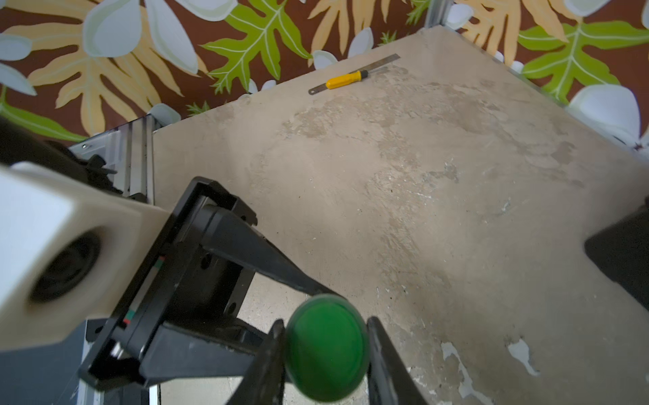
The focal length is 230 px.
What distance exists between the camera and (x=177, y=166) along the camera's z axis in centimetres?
42.0

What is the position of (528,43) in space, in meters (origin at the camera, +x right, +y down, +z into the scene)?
(0.406, -0.294, 0.449)

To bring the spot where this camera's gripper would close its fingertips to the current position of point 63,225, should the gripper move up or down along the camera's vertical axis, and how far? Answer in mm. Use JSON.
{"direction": "up", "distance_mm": 46}

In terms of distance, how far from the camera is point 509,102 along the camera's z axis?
41.6 centimetres

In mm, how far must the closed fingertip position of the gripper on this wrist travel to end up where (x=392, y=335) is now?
206

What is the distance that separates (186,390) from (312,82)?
522 millimetres

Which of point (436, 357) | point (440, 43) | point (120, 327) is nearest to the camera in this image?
point (120, 327)

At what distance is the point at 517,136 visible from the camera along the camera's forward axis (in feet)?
1.240

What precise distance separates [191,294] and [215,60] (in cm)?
49.6

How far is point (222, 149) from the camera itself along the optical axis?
0.430m

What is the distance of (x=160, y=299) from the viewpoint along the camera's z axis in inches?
4.19

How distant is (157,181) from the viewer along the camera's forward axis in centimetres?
40.9

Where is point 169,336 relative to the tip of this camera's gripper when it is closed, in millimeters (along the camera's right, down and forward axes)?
(-69, 5, 5)

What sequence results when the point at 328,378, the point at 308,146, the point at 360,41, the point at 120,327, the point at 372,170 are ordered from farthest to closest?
the point at 360,41, the point at 308,146, the point at 372,170, the point at 120,327, the point at 328,378

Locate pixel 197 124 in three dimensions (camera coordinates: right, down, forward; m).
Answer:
(-0.259, -0.150, 0.469)

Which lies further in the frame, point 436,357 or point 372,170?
point 372,170

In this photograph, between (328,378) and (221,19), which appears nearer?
(328,378)

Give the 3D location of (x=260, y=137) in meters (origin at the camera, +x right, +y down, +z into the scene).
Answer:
(-0.121, -0.115, 0.435)

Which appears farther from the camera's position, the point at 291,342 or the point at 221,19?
the point at 221,19

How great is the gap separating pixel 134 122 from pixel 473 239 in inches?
26.28

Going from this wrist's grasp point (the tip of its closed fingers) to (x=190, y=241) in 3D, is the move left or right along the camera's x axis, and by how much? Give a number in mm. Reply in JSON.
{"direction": "left", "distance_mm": 68}

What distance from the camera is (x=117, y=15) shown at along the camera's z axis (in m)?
0.362

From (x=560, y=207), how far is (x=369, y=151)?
0.276 meters

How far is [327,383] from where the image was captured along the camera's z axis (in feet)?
0.265

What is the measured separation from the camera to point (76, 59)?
381mm

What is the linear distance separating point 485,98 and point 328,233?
0.386 meters

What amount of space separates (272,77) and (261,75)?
2.8 centimetres
